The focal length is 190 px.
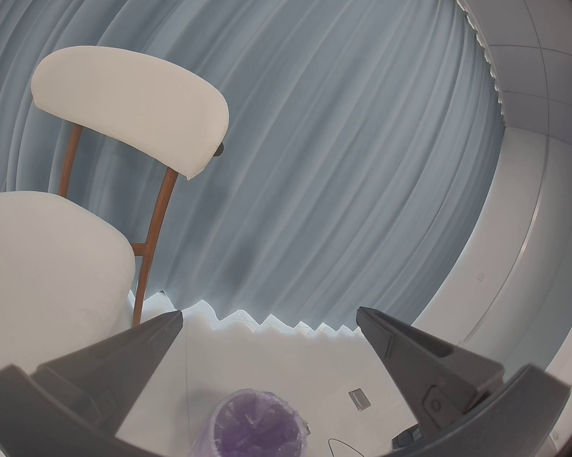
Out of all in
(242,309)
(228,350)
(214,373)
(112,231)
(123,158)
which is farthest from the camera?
(242,309)

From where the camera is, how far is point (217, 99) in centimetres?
26.6

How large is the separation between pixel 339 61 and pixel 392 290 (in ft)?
4.46

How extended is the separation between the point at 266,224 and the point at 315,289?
1.517 ft

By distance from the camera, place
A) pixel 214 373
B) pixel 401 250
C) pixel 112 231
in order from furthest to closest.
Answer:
1. pixel 401 250
2. pixel 214 373
3. pixel 112 231

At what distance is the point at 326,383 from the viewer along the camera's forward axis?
769mm

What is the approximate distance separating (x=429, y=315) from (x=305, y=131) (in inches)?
85.39

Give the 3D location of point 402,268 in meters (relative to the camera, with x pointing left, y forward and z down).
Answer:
(-0.781, 1.137, 0.266)

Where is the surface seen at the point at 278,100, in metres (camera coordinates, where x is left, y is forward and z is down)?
(0.016, 0.490, -0.383)

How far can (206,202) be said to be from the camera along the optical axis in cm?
57.5

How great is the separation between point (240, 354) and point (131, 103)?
929 millimetres

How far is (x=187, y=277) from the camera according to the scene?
614 millimetres

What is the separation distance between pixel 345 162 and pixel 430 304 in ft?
6.31

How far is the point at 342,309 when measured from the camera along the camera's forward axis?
1.09 metres

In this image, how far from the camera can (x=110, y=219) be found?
17.27 inches

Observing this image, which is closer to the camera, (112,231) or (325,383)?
(112,231)

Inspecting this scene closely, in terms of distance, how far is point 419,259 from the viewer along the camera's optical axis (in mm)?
1180

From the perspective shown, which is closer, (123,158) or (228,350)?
(123,158)

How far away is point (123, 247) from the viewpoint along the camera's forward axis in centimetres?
28.7

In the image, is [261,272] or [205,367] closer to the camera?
[205,367]

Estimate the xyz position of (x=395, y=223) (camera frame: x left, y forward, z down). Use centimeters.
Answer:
(-58.8, 93.2, -2.5)

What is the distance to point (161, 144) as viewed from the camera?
0.28 meters

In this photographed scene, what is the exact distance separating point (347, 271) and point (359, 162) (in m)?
0.55
